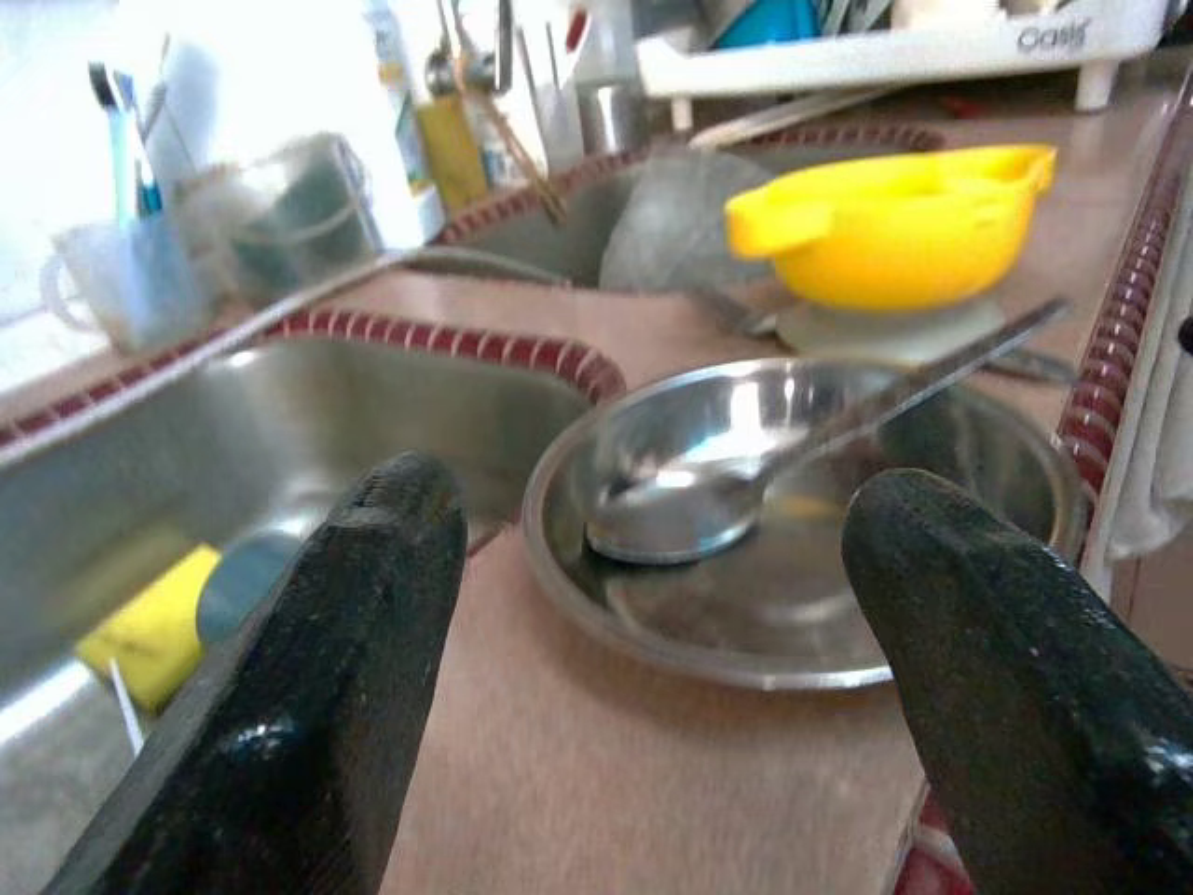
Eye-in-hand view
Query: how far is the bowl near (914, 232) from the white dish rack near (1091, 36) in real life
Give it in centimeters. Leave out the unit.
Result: 46.9
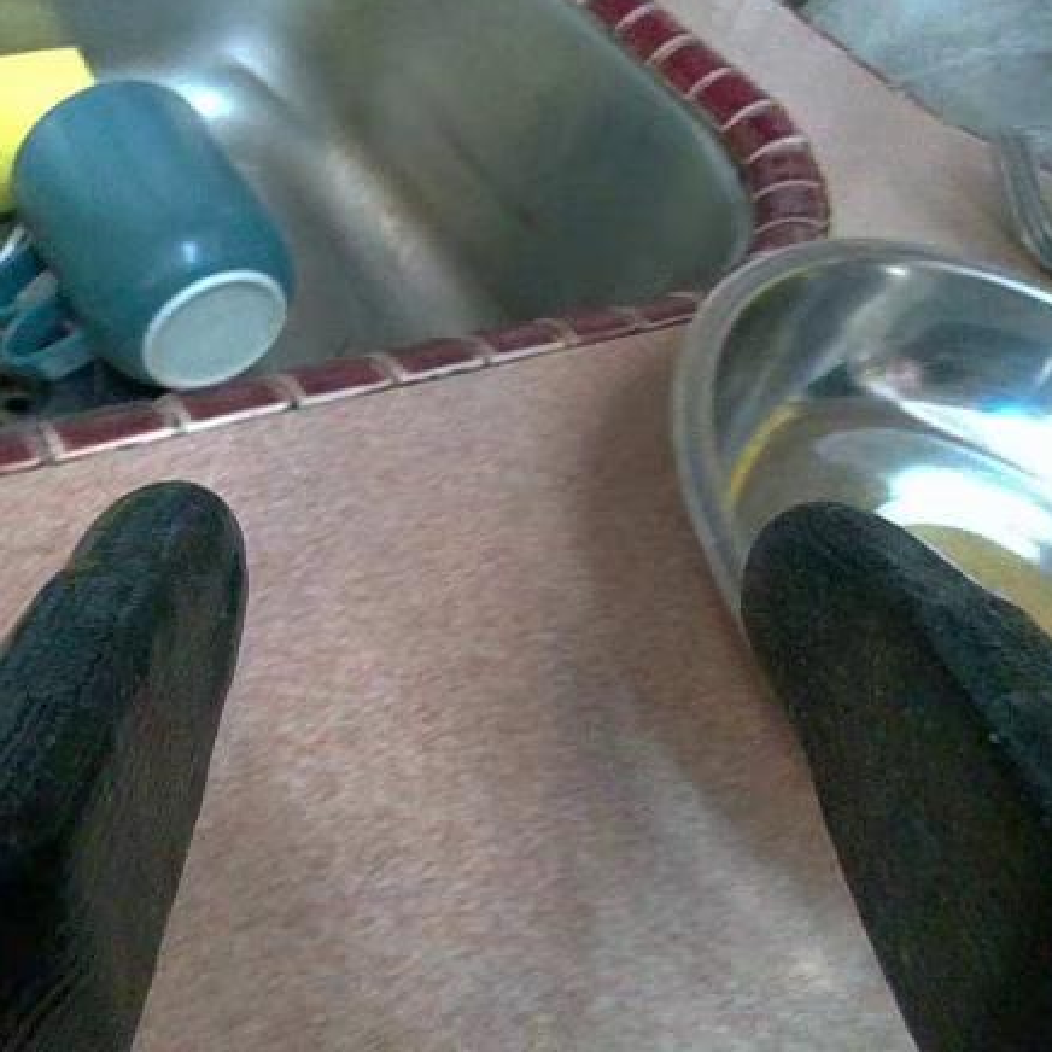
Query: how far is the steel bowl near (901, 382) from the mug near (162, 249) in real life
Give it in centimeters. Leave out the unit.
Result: 23.7
